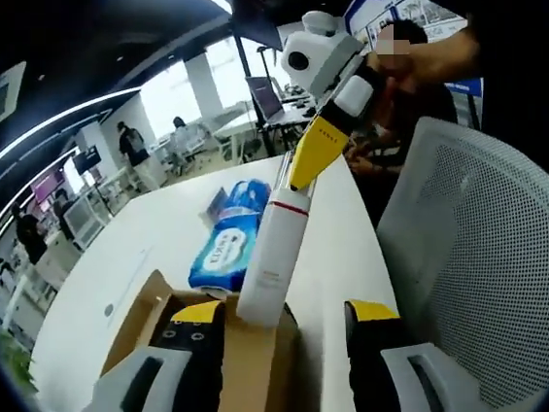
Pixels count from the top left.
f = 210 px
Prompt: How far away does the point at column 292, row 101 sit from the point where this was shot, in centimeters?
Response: The depth is 164.5 cm.

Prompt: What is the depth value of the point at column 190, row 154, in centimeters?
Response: It's about 434.8 cm away.

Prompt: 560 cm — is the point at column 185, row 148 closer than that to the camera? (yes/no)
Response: Yes

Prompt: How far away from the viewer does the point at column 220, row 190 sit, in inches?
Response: It's 20.8 in away.

